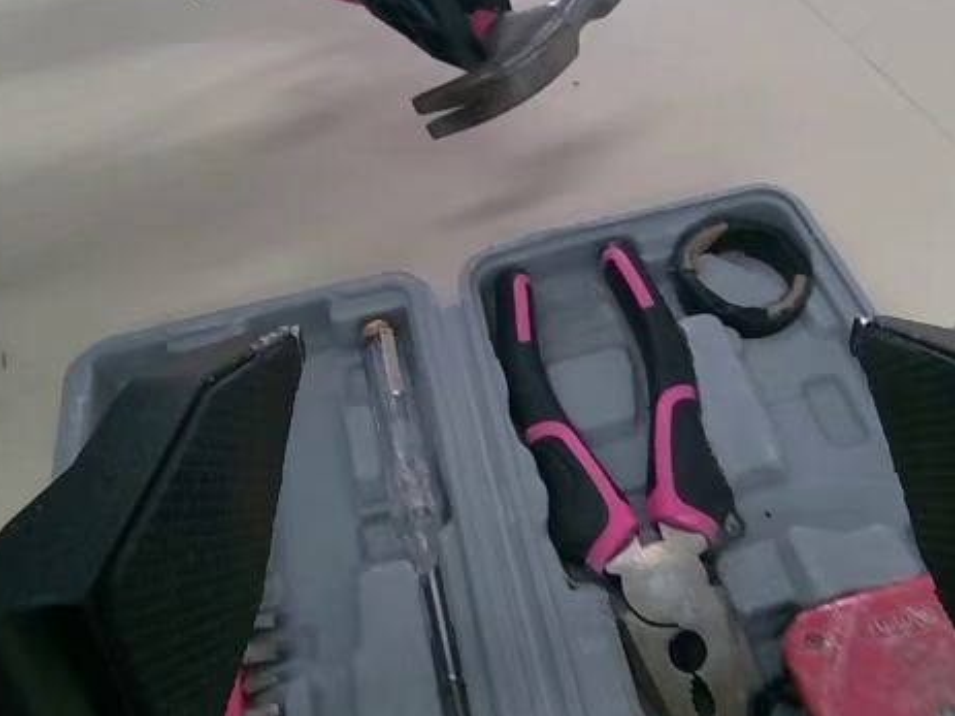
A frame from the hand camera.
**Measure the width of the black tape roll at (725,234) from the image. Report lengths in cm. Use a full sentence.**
The real-world width of the black tape roll at (725,234) is close to 4.5 cm.

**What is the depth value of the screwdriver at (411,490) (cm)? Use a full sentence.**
In this image, the depth of the screwdriver at (411,490) is roughly 23.3 cm.

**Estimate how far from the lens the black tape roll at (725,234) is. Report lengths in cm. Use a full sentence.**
Looking through the camera, the black tape roll at (725,234) is about 28.0 cm away.

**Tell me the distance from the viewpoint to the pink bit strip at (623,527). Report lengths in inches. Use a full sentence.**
From the lens, the pink bit strip at (623,527) is about 8.4 in away.

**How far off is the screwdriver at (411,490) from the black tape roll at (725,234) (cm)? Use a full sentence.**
The real-world distance between the black tape roll at (725,234) and the screwdriver at (411,490) is approximately 13.6 cm.

